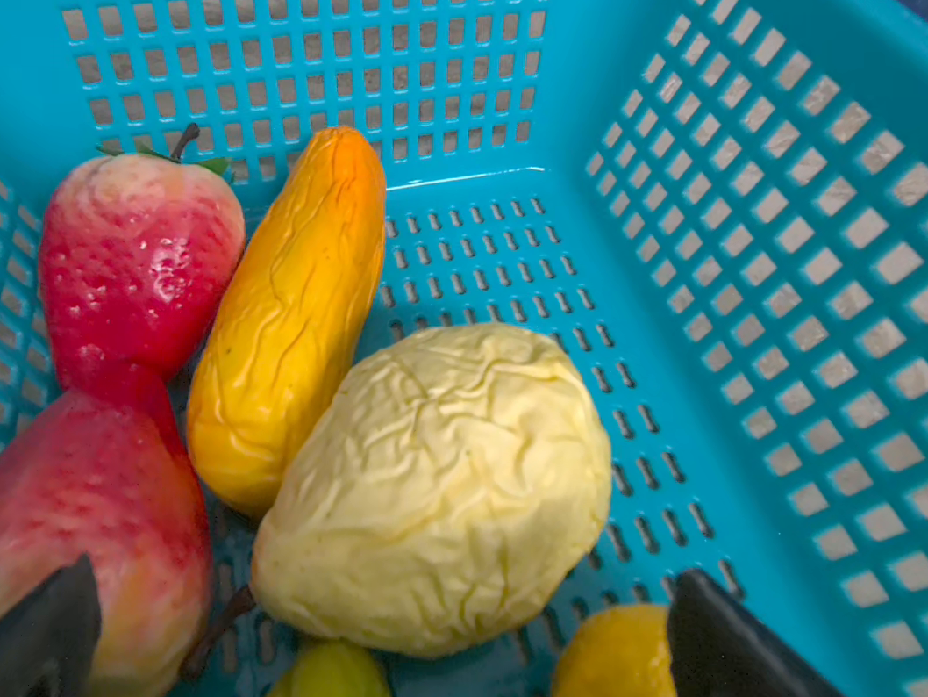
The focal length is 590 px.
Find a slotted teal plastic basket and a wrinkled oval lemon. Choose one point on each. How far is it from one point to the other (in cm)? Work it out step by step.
Slotted teal plastic basket: pixel (909, 340), depth: about 13.7 cm
Wrinkled oval lemon: pixel (435, 519), depth: about 11.3 cm
Gap across the image: about 11.6 cm
Depth gap = 13.7 - 11.3 = 2.4 cm
Total distance = sqrt(gap across the image^2 + depth gap^2) = sqrt(11.6^2 + 2.4^2) = 11.8 cm
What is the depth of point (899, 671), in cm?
14.0
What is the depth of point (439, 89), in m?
0.224
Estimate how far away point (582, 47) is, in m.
0.222
